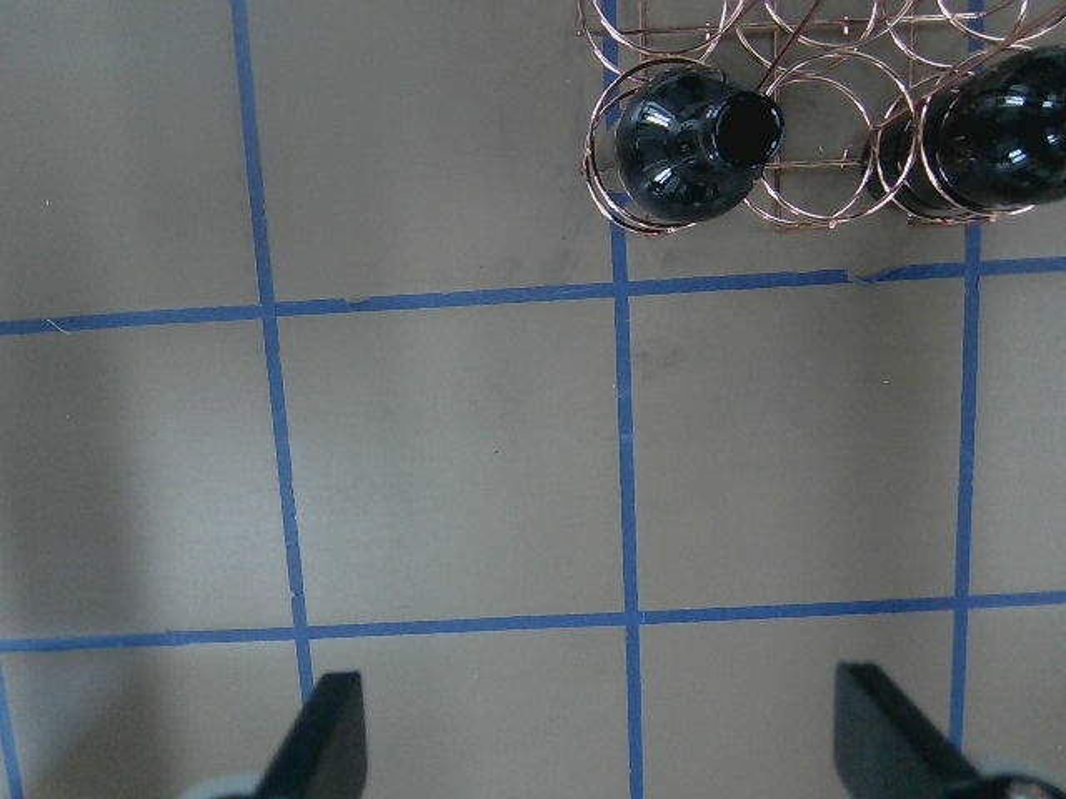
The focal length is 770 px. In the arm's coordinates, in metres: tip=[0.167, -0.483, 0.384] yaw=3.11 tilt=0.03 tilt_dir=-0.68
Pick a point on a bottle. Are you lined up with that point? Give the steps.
Bottle: pixel (993, 133)
Going straight down, the gripper lands at: (568, 430)
Gap right in the picture ≈ 0.201 m
Gap up in the picture ≈ 0.159 m
Picture right, in the arm's axes = (cos(yaw), sin(yaw)) = (cos(3.11), sin(3.11)) = (-1.000, 0.032)
Picture up, in the arm's axes = (-sin(yaw), cos(yaw)) = (-0.032, -1.000)
Move = gap right × picture right + gap up × picture up = 0.201 × (-1.000, 0.032) + 0.159 × (-0.032, -1.000) = (-0.206, -0.153) m
Target = tip + move = (0.167, -0.483) + (-0.206, -0.153) = (-0.039, -0.636) m
Length of the move = √((-0.206)² + (-0.153)²) = 0.257 m
Lined up (within 0.02 m)? 0.257 ≥ 0.02, so no
